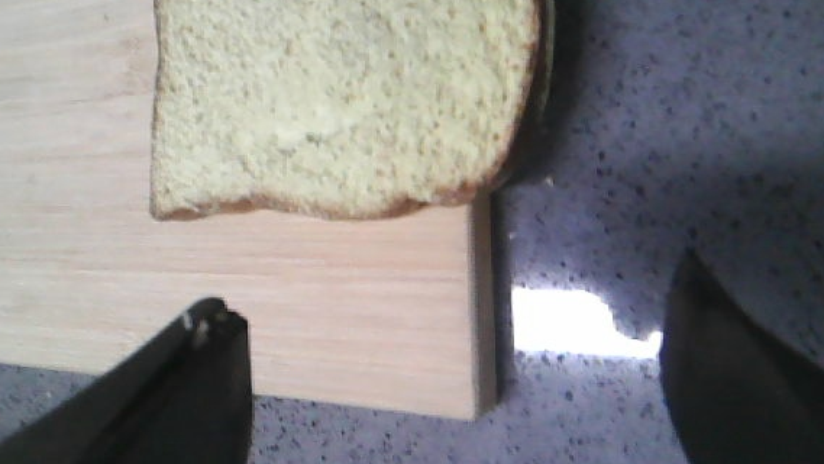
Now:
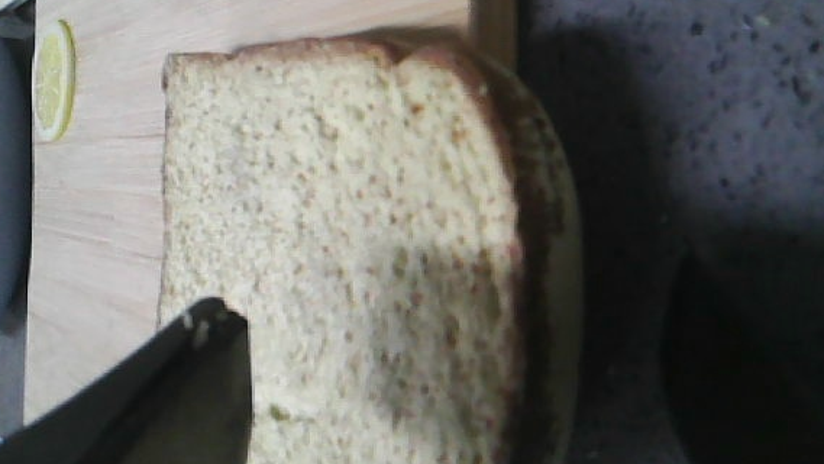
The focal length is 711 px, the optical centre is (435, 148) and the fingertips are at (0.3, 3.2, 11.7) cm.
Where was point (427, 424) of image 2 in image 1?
[466, 86]
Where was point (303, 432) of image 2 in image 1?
[350, 134]
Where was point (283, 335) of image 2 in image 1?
[322, 76]
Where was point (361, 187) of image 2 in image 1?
out of view
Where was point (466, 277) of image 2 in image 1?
out of view
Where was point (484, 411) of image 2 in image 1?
[511, 62]
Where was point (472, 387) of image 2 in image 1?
[501, 52]
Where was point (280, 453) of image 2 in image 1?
[325, 159]
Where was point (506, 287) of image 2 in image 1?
out of view
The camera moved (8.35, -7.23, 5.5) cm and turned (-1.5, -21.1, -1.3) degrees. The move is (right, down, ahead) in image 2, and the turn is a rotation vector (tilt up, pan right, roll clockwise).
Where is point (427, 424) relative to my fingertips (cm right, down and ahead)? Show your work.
In image 1: (466, 86)
Lens distortion: small
Corrected for the turn = (466, 86) rotated by (1.5, 21.1, 1.3) degrees = (748, 64)
Parallax in y = 64 − 424 = -360 px
Pixels from centre = 64 − 148 = -84 px
Depth = (focal length × move down − pixels from centre × move ahead) ÷ parallax = (711 × (-7.23) − (-84) × 5.5) ÷ (-360) = (-5140.53 − (-462)) ÷ (-360) = -4678.53 ÷ (-360) = 13.0 cm
Right of the camera = (x − centre x) × depth ÷ focal length = (427 − 435) × 13.0 ÷ 711 = -0.1 cm
Down from the camera = (y − centre y) × depth ÷ focal length = (424 − 148) × 13.0 ÷ 711 = 5.0 cm
From the fingertips = (right, down, depth) − fingertips = (-0.1, 5.0, 13.0) − (0.3, 3.2, 11.7) = (-0.4, 1.8, 1.3) cm
Is that point where the fingertips would close? no
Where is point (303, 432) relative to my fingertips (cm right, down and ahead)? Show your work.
In image 1: (350, 134)
Lens distortion: small
Corrected for the turn = (350, 134) rotated by (1.5, 21.1, 1.3) degrees = (617, 116)
Parallax in y = 116 − 432 = -316 px
Pixels from centre = 116 − 148 = -32 px
Depth = (focal length × move down − pixels from centre × move ahead) ÷ parallax = (711 × (-7.23) − (-32) × 5.5) ÷ (-316) = (-5140.53 − (-176)) ÷ (-316) = -4964.53 ÷ (-316) = 15.7 cm
Right of the camera = (x − centre x) × depth ÷ focal length = (303 − 435) × 15.7 ÷ 711 = -2.9 cm
Down from the camera = (y − centre y) × depth ÷ focal length = (432 − 148) × 15.7 ÷ 711 = 6.3 cm
From the fingertips = (right, down, depth) − fingertips = (-2.9, 6.3, 15.7) − (0.3, 3.2, 11.7) = (-3.2, 3.1, 4.0) cm
Is that point where the fingertips would close? no
